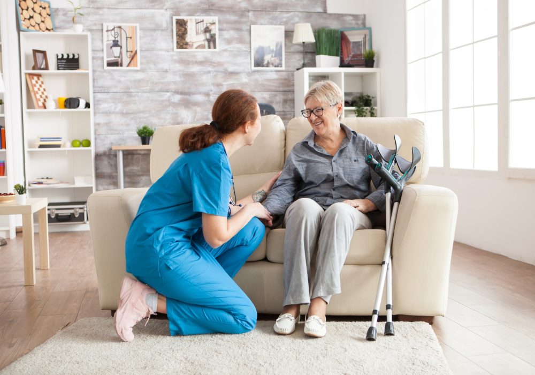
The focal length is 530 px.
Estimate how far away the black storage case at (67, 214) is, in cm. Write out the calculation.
Opposite edges: (47, 212), (86, 212)
Real span: about 38.8 cm
Span in pixels = 86 - 47 = 39 px
Depth = focal length * real span / span in pixels = 530 * 38.8 / 39 = 527.3 cm
